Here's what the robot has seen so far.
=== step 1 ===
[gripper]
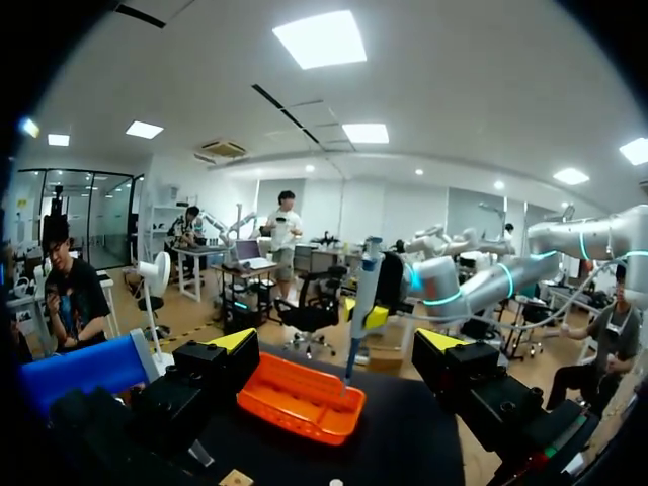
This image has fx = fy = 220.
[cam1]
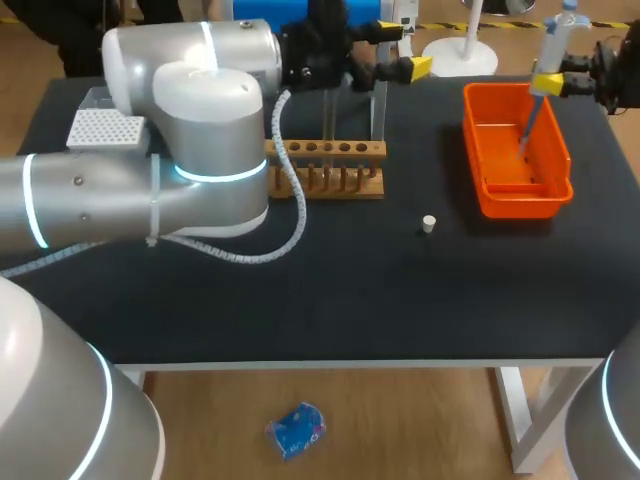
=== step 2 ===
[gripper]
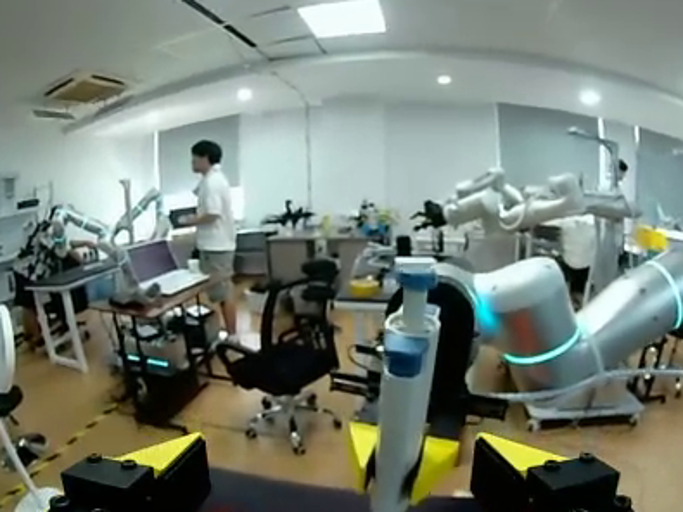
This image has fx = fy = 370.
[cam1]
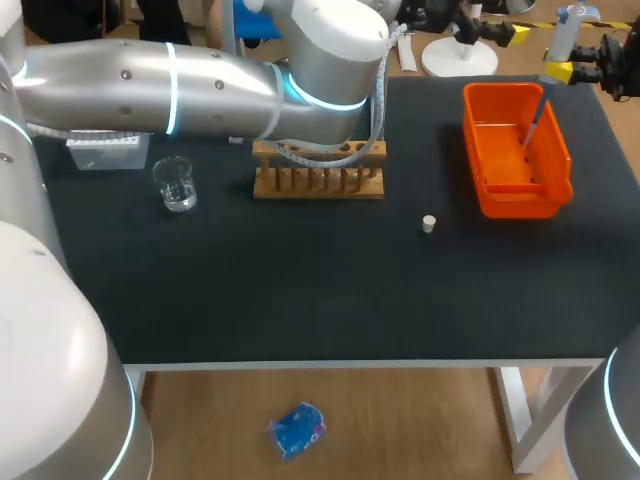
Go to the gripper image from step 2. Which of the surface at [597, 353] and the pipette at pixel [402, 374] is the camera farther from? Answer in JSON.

{"estimate": "surface at [597, 353]"}

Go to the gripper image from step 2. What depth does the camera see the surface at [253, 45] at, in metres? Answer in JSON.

{"estimate_m": 2.91}

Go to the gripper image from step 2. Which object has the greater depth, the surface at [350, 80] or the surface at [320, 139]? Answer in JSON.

{"estimate": "surface at [320, 139]"}

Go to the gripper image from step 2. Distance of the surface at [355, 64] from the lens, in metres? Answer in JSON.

{"estimate_m": 3.35}

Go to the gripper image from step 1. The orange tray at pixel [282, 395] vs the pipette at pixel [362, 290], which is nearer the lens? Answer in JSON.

{"estimate": "pipette"}

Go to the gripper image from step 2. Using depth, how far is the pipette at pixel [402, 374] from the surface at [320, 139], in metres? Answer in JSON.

{"estimate_m": 5.05}

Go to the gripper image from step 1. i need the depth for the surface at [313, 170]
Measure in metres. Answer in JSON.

{"estimate_m": 4.64}

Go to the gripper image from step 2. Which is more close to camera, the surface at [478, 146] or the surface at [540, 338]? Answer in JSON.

{"estimate": "surface at [540, 338]"}

